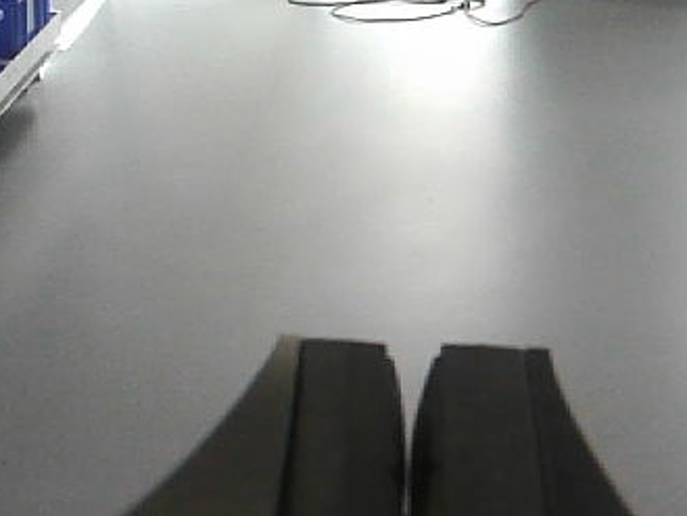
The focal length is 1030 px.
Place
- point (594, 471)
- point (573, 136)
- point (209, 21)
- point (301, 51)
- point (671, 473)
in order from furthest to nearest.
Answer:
point (209, 21), point (301, 51), point (573, 136), point (671, 473), point (594, 471)

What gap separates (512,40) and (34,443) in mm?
2254

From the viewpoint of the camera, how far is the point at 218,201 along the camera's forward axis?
2360 mm

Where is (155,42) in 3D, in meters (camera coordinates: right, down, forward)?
(-0.646, -0.744, 3.533)

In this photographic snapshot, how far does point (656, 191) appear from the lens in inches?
88.99

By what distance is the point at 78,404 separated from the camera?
1.622 meters

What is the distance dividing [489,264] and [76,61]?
1908 mm

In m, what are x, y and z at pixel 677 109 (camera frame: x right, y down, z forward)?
(0.891, -0.395, 2.686)

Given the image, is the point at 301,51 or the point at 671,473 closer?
the point at 671,473

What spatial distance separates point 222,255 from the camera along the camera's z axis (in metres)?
2.128

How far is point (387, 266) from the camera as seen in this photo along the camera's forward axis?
2.037 meters

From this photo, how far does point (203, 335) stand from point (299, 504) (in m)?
1.705

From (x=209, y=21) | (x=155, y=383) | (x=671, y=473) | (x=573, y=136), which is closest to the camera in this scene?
(x=671, y=473)

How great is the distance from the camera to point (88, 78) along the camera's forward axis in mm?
3212

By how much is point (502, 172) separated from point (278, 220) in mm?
552

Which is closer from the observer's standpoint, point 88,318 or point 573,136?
point 88,318

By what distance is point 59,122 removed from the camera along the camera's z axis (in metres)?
2.891

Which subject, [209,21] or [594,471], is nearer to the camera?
[594,471]

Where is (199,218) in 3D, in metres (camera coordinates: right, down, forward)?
(-0.318, -0.089, 2.289)

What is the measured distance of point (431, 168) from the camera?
8.068ft

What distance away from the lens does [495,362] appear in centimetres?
12.0

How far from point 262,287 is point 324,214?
348 mm

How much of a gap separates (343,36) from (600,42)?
34.00 inches
